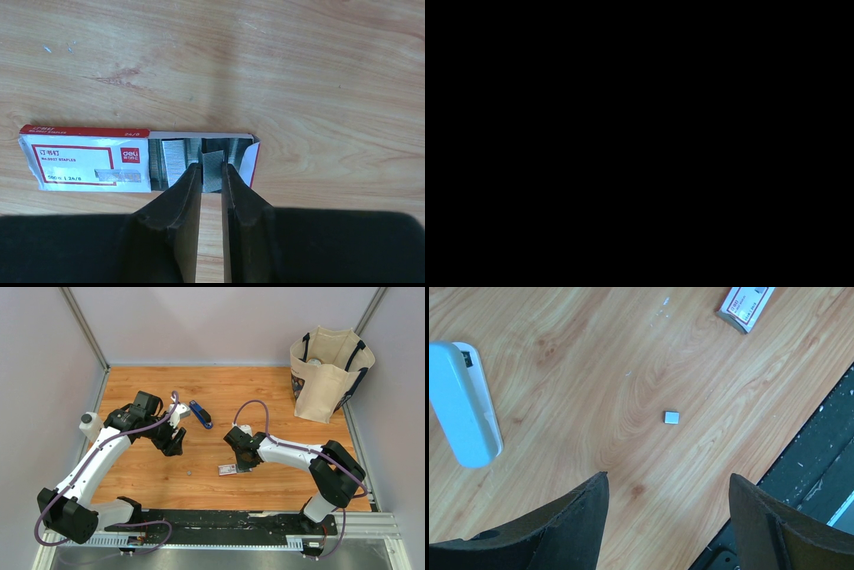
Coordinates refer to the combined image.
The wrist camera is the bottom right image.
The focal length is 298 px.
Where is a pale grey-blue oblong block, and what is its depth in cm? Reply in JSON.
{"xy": [458, 404], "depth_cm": 23.0}
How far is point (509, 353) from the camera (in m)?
0.272
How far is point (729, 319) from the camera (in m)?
0.299
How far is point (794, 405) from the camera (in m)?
0.346
